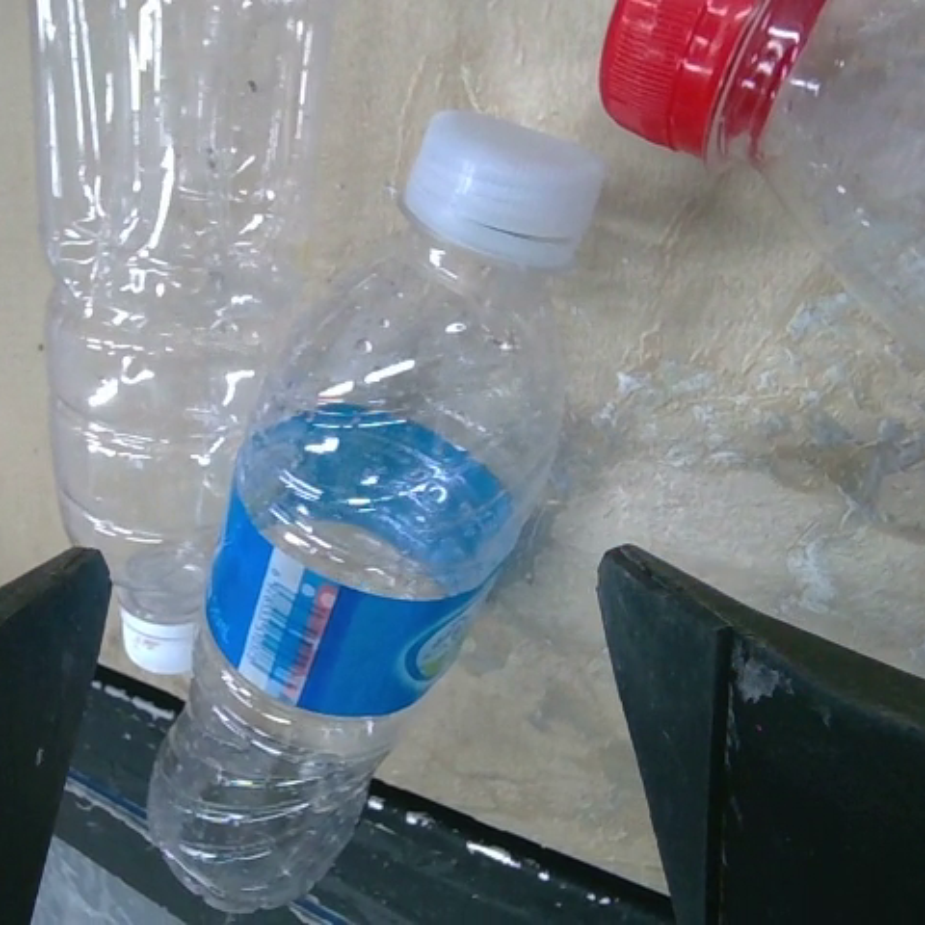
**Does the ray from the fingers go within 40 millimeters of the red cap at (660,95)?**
No.

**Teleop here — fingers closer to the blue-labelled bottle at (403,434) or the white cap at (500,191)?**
blue-labelled bottle

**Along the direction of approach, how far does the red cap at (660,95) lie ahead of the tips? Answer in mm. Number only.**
27

